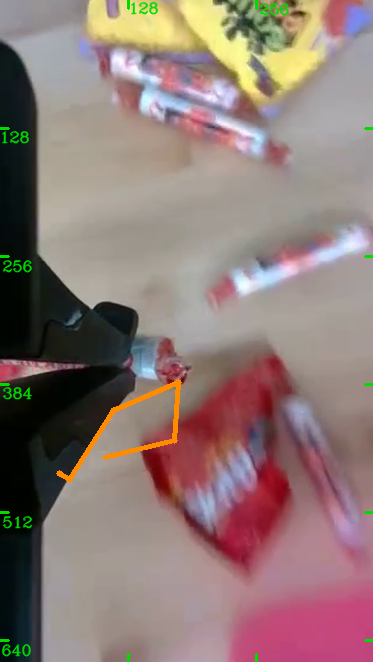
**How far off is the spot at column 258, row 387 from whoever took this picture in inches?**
6.6

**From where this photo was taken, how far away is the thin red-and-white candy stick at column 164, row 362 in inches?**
4.2

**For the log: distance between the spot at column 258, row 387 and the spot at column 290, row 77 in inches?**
5.7

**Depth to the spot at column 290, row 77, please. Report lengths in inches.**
7.2

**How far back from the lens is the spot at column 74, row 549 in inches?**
7.0

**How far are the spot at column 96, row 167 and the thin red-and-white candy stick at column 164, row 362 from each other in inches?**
5.0

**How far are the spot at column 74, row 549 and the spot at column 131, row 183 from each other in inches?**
7.0

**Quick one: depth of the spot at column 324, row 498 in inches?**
6.7

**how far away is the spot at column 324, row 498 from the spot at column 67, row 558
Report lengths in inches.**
4.8

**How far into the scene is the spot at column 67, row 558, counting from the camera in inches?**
7.0

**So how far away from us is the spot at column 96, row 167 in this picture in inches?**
7.5

